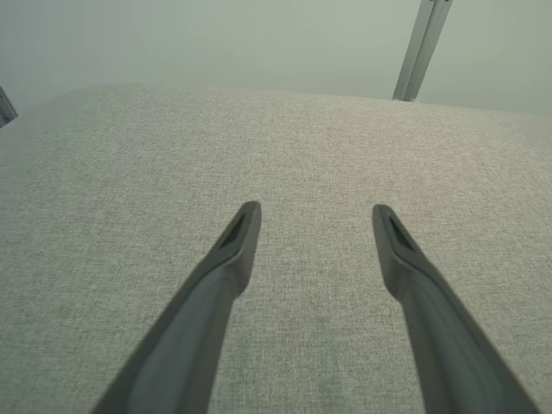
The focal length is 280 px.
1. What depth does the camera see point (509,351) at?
It's 147 mm away.
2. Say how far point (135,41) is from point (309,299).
That's roughly 608 mm.
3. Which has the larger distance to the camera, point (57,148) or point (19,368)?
My answer is point (57,148).
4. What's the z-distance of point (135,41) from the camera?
About 550 mm.
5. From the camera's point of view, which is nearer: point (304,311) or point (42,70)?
Point (304,311) is in front.
